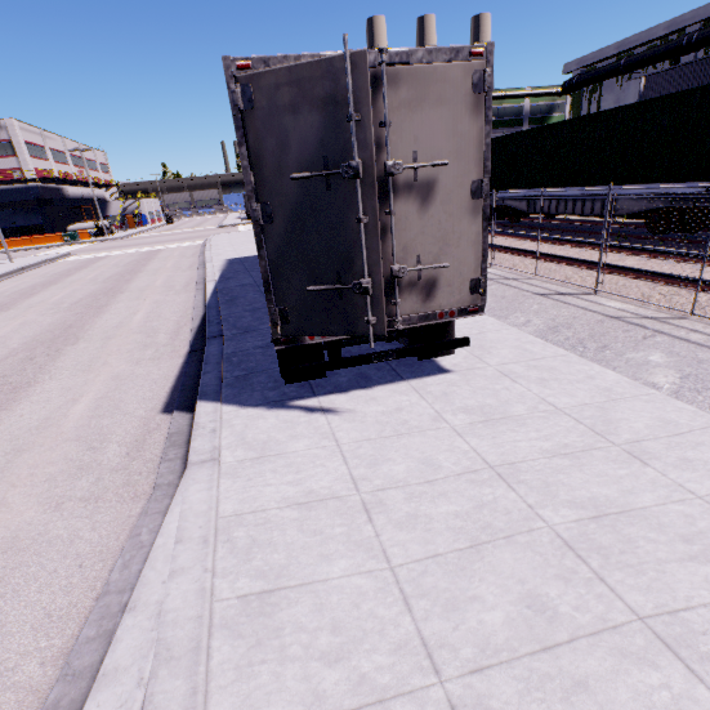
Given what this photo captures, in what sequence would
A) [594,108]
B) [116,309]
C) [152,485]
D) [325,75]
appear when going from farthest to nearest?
1. [594,108]
2. [116,309]
3. [152,485]
4. [325,75]

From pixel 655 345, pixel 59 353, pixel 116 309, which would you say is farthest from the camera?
pixel 116 309

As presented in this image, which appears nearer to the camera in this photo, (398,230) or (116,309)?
(398,230)

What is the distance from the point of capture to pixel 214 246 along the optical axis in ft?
86.3

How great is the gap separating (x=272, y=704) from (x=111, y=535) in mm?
2486

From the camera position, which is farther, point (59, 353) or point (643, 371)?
point (59, 353)

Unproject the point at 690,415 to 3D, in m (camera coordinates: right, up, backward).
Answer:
(3.47, -0.63, -4.28)

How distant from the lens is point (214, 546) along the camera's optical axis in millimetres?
3212

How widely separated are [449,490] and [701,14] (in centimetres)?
3743

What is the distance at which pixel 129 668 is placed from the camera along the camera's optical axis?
7.82 feet

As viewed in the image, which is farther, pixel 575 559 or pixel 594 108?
pixel 594 108

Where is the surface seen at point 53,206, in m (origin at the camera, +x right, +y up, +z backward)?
(-43.25, 21.23, -59.35)

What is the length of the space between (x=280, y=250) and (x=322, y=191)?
775 mm

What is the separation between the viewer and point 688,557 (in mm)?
2749

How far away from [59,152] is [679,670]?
8666cm

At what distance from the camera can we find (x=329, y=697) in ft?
7.10

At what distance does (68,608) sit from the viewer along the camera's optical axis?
3.12 meters

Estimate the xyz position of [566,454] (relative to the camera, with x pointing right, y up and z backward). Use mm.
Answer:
(1993, -938, -3883)

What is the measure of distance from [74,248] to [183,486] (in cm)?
4940

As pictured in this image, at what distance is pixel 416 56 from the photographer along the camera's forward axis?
4179mm

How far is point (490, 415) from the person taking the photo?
4.65 metres

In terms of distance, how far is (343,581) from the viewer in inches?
111

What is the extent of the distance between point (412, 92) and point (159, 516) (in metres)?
4.91
